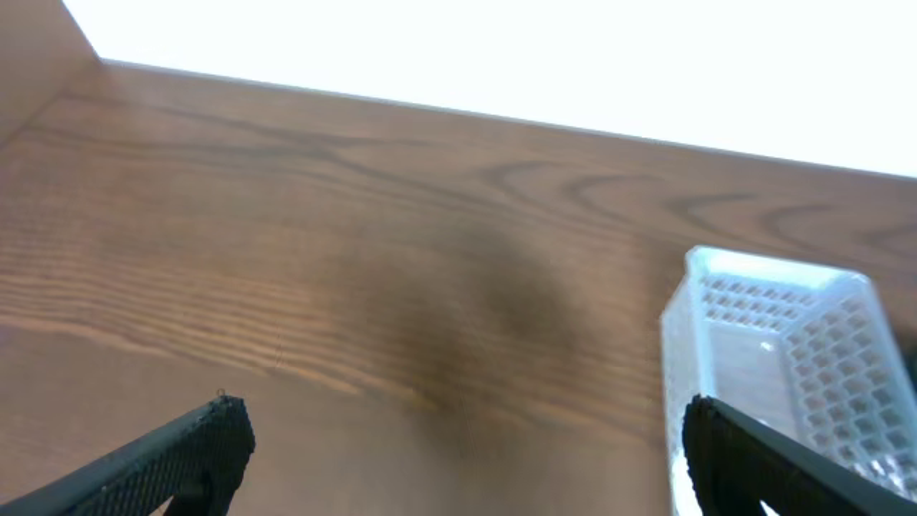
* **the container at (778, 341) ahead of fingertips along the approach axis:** 0.261 meters
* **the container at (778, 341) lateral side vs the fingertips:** right
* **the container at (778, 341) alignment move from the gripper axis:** 0.277 meters right / 0.170 meters down
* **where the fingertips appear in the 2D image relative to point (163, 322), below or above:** below
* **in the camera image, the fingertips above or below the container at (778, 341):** below
